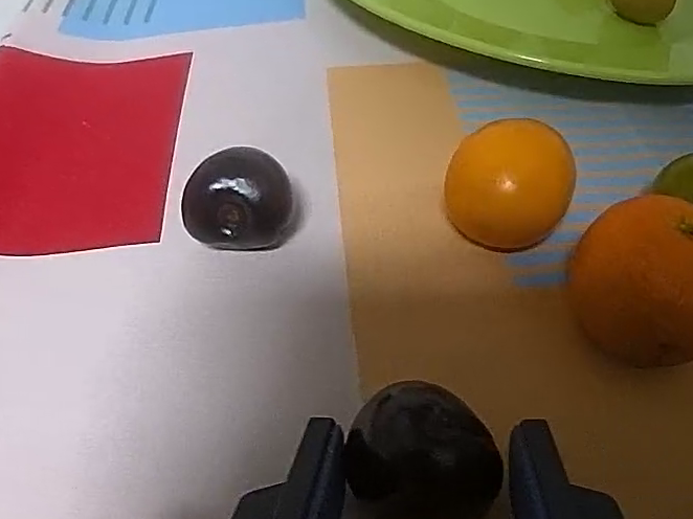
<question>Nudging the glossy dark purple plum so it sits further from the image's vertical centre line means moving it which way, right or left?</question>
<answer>Left</answer>
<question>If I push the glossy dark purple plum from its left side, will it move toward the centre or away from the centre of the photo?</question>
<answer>Toward the centre</answer>
